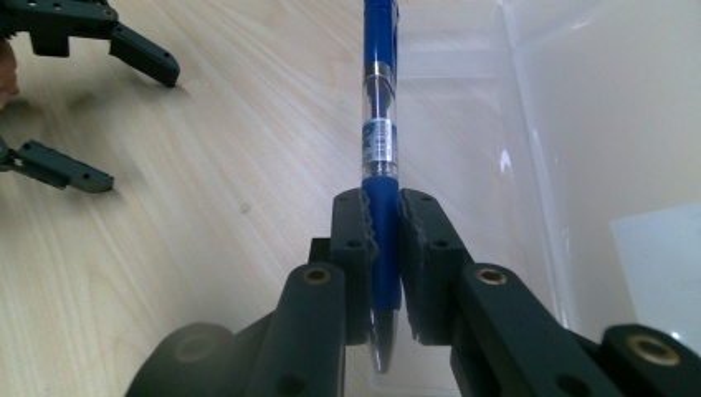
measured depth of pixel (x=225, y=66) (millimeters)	242
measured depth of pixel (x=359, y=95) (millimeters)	217
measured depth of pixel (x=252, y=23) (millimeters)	261
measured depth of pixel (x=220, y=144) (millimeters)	211
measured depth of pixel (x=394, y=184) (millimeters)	93
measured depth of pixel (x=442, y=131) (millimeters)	198
